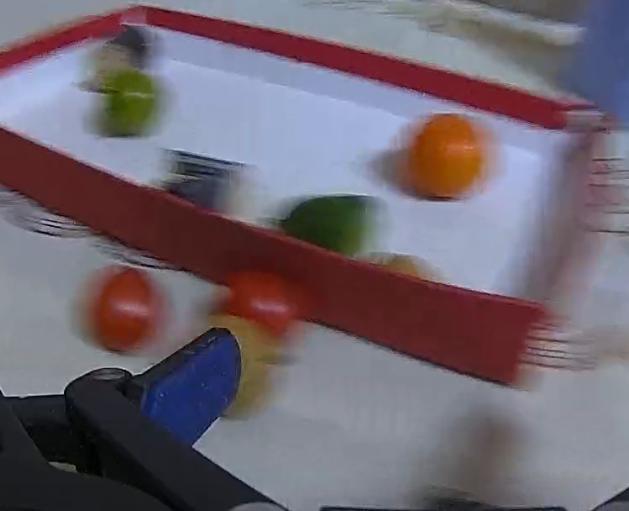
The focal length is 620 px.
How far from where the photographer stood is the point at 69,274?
22.4 cm

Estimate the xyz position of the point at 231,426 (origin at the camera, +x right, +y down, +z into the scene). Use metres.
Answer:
(-0.025, 0.049, 0.177)

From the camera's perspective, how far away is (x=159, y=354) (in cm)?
19.7

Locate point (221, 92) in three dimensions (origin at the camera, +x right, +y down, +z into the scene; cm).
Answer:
(-5.8, -9.5, 36.6)

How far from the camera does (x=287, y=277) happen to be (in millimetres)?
205

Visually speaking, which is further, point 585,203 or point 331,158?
point 331,158

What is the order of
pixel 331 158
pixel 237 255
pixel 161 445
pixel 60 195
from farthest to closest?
pixel 331 158 → pixel 60 195 → pixel 237 255 → pixel 161 445

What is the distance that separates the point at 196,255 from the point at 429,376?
0.293 feet

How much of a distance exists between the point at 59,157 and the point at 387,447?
0.526 ft

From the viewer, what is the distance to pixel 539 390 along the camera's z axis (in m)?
0.194

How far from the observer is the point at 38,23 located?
46.6 cm

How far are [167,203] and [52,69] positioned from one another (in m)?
0.204

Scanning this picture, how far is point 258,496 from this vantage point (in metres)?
0.067

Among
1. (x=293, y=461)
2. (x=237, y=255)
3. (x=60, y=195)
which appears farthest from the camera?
(x=60, y=195)

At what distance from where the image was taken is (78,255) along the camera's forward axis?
0.234m

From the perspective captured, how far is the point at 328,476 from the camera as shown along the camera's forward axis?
0.165 meters

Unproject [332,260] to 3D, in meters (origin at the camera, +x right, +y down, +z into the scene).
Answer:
(0.006, 0.002, 0.192)

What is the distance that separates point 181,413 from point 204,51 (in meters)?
0.329

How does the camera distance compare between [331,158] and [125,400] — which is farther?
[331,158]

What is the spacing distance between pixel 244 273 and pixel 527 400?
9.9 centimetres

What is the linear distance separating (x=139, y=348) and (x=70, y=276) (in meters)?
0.050

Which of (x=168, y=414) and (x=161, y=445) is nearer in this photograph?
(x=161, y=445)

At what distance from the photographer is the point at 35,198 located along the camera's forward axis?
0.832 ft
